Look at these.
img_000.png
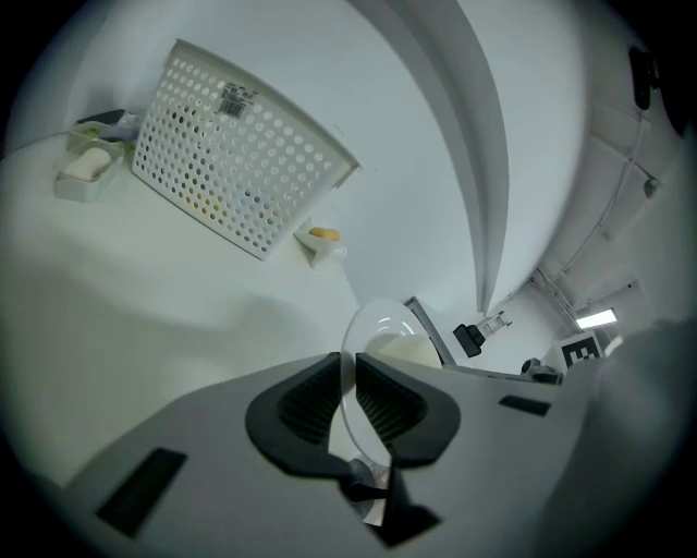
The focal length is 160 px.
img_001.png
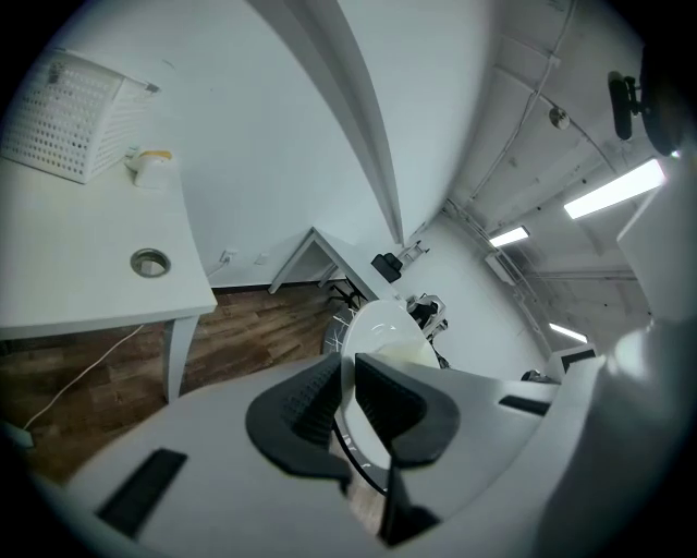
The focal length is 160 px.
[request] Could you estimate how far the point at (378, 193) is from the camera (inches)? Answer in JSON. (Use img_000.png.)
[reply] {"answer_in": 21.2}
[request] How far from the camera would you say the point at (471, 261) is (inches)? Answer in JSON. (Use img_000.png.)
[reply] {"answer_in": 45.4}
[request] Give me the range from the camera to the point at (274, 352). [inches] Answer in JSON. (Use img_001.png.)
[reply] {"answer_in": 39.8}
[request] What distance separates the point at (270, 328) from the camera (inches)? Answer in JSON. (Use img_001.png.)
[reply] {"answer_in": 44.7}
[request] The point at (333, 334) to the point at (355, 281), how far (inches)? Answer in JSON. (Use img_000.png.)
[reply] {"answer_in": 23.0}
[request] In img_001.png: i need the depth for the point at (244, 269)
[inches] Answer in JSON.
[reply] {"answer_in": 39.8}
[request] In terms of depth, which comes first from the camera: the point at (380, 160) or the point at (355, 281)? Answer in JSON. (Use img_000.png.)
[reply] {"answer": "point at (380, 160)"}
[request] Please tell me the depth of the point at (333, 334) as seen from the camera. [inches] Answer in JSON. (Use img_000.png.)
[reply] {"answer_in": 11.0}
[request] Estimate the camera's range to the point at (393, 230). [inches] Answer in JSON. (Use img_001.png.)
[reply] {"answer_in": 109.7}
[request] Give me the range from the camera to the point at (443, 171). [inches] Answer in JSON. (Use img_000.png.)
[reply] {"answer_in": 21.1}
